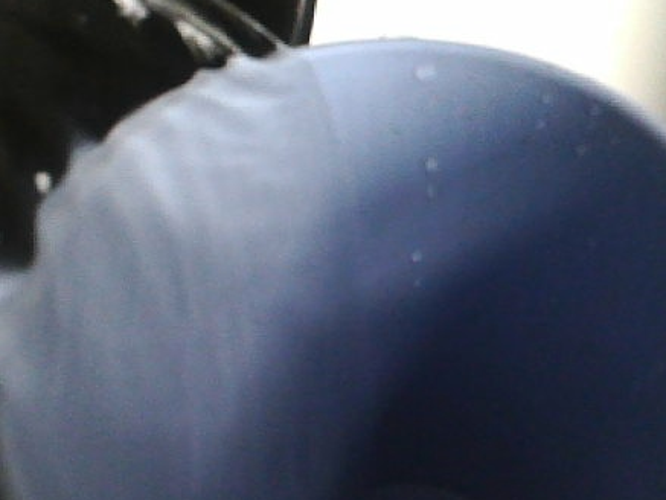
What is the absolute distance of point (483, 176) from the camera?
3.48 inches

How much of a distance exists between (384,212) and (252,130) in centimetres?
2.0

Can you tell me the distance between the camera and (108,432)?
0.264ft

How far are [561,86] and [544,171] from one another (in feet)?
0.033

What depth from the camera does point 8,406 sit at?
0.243 feet

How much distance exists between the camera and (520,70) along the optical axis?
0.264 ft

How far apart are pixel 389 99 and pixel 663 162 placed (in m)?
0.032

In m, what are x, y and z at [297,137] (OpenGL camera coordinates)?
(-0.004, 0.014, -0.094)

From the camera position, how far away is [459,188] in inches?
3.57

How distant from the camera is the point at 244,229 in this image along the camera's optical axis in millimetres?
98

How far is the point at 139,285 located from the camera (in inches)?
3.65

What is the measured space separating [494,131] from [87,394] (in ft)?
0.173

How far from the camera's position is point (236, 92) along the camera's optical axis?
3.75 inches

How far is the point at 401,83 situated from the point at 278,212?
0.080ft

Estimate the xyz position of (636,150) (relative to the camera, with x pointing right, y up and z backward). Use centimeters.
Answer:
(3.2, 1.1, -7.7)

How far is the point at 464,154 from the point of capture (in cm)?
8.8

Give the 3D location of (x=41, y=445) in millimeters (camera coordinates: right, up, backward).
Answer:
(-26, -18, -72)
